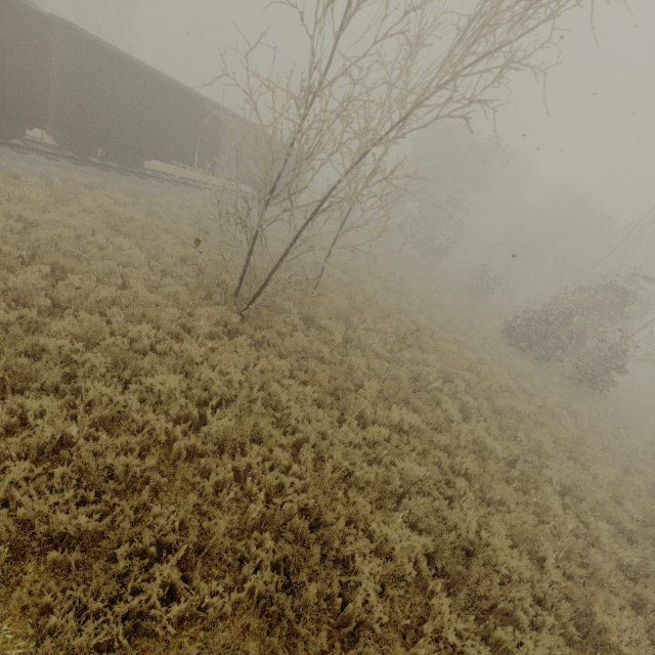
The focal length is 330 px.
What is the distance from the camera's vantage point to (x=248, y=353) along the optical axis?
7.98 metres

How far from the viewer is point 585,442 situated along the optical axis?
11.8 metres

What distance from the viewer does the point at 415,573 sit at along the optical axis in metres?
4.81

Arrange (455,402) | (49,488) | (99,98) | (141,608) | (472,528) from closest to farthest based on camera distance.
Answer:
(141,608) < (49,488) < (472,528) < (455,402) < (99,98)

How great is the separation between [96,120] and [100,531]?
16875 mm

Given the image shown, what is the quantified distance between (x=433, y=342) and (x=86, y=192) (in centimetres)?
1505

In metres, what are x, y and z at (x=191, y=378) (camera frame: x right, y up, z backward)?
(-2.80, -1.05, -6.77)

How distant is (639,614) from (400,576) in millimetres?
5194

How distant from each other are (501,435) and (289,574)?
779cm

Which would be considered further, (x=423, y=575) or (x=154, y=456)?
(x=423, y=575)

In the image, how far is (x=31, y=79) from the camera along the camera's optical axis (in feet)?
38.7

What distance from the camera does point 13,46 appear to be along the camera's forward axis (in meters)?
11.0

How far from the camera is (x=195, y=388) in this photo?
612 centimetres

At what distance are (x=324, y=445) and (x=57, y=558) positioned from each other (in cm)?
403

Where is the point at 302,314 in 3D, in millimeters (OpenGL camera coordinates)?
(-887, 453, -11586)

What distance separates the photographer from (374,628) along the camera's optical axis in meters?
4.30

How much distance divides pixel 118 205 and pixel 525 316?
72.5 ft

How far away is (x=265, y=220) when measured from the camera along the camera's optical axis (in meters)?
9.14

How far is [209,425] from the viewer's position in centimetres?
575

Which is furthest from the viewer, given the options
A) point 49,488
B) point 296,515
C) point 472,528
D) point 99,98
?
point 99,98

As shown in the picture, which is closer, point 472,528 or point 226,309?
point 472,528

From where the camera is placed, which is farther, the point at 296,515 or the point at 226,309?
the point at 226,309

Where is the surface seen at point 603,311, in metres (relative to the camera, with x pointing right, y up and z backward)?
(17.62, 1.01, -20.92)
